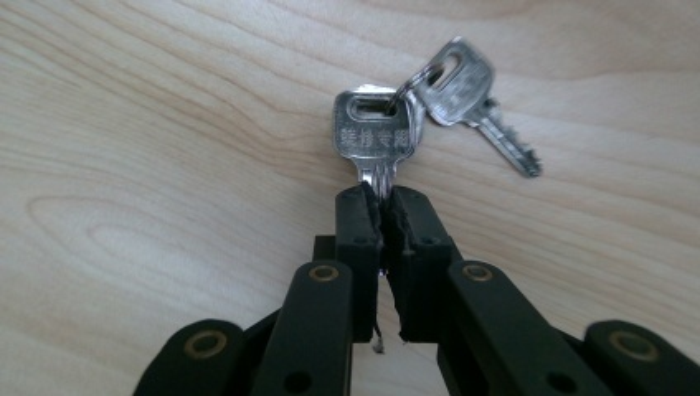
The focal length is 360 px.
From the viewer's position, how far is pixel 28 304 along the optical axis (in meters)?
0.12

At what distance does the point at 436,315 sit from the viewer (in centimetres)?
7.8

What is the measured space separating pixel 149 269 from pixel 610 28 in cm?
16.9

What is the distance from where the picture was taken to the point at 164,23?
11.0 cm

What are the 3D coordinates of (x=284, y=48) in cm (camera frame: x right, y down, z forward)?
(-2.0, -4.6, 11.1)

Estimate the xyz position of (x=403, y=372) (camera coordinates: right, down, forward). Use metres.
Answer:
(0.020, 0.063, 0.129)

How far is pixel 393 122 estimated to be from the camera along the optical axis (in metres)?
0.09

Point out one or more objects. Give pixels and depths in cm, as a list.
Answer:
- wooden table (167, 124): 11.5 cm

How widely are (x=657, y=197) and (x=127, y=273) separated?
18.1cm

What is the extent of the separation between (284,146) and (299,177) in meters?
0.01

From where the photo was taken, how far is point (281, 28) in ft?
0.36

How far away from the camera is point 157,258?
0.399 ft

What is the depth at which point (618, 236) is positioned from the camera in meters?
0.12

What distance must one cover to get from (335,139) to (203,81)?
5.1 cm

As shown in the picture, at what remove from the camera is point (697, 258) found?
123mm
